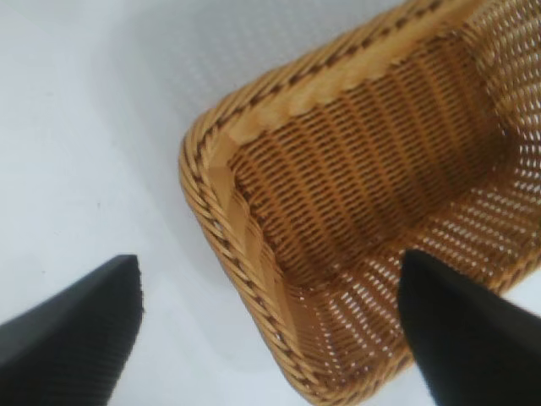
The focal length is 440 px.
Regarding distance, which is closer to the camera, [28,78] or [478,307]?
[478,307]

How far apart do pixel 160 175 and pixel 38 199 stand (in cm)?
6.6

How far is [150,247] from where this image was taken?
0.865ft

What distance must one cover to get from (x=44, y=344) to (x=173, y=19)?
0.722ft

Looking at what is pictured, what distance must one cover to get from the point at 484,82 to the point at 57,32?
279 millimetres

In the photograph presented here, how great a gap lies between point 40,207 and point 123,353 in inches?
6.40

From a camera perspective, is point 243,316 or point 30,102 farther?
point 243,316

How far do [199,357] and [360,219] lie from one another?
143 millimetres

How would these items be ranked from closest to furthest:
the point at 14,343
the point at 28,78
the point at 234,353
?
1. the point at 14,343
2. the point at 28,78
3. the point at 234,353

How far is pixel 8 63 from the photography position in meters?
0.230

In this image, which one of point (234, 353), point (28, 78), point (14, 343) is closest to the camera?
point (14, 343)

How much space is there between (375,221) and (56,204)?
206mm

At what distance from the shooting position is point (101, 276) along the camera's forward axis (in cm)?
10.2

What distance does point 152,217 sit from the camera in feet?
0.860

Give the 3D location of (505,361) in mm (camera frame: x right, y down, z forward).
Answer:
(39, 29, 74)

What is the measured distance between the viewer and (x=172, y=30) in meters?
0.254

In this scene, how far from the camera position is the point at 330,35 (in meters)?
0.285

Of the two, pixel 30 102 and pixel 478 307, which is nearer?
pixel 478 307

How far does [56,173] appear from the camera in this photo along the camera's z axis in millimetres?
243

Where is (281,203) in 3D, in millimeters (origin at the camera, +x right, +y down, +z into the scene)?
(3, 8, 290)

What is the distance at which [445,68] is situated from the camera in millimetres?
308

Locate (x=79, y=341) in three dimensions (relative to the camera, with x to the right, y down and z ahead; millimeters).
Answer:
(-39, 30, 88)

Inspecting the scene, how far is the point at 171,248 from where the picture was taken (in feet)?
0.879
